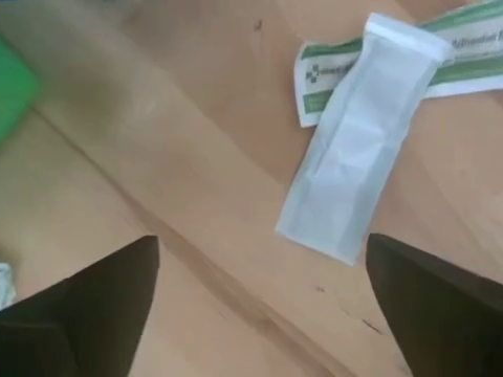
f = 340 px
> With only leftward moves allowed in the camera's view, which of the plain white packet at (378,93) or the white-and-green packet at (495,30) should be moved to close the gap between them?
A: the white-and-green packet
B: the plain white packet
A
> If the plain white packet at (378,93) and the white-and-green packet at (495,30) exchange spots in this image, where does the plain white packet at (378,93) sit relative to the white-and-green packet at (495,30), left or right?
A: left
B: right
B
